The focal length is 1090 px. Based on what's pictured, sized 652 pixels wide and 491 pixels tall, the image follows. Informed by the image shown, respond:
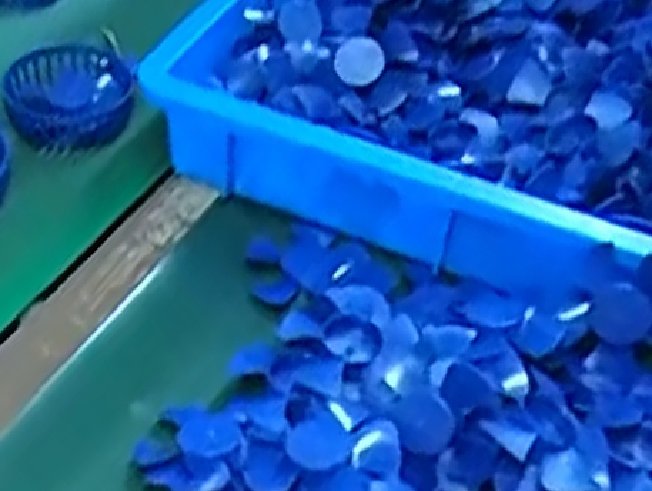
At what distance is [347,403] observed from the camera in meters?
0.558

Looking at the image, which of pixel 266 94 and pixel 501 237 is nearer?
pixel 501 237

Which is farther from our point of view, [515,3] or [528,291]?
[515,3]

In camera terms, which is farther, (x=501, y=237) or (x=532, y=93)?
(x=532, y=93)

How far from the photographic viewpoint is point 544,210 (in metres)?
0.601

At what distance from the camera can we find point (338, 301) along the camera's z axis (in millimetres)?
597

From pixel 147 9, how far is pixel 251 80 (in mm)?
268

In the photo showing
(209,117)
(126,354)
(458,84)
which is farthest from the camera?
(458,84)

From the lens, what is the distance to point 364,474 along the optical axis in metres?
0.515

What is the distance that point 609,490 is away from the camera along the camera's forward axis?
0.534 metres

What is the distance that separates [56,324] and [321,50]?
0.262 meters

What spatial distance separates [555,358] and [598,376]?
23 mm

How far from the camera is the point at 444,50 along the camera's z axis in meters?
0.783

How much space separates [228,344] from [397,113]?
0.771 ft

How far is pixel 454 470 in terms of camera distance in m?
0.540

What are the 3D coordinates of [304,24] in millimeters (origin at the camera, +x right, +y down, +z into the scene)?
(-14, -148, 729)

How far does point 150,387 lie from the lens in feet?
1.884

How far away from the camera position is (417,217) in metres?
0.636

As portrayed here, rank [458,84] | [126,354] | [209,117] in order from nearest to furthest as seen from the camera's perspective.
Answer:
[126,354]
[209,117]
[458,84]

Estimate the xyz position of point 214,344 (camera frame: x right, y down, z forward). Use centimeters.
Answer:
(-6.1, 5.5, 60.1)

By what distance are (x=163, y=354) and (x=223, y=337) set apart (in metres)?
0.035

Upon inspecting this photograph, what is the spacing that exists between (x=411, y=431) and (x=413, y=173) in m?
0.150

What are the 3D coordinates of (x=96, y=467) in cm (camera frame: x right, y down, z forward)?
(-11.7, 11.3, 55.2)
